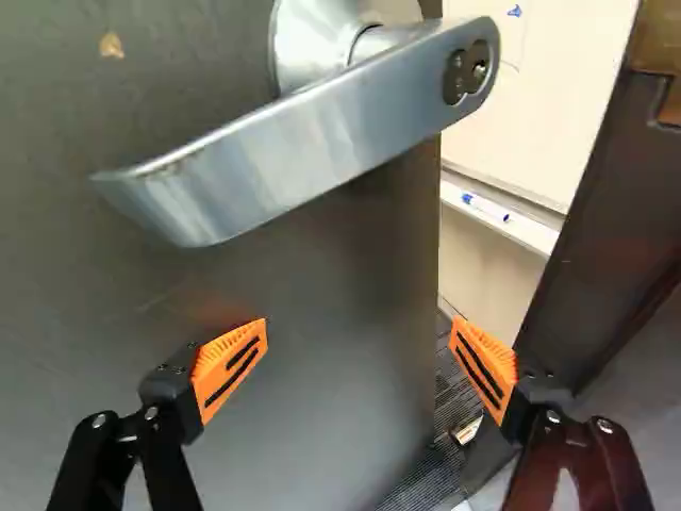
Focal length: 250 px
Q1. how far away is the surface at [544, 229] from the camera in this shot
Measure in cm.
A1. Roughly 49.1 cm.

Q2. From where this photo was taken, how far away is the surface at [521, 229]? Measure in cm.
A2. The depth is 50.7 cm.

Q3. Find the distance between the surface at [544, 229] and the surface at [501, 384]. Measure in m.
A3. Straight line: 0.496 m.

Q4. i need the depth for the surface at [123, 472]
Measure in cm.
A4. About 9.8 cm.

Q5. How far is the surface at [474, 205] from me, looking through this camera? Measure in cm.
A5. Its depth is about 59.3 cm.

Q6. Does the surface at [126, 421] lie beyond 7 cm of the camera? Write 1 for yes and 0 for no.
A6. 1

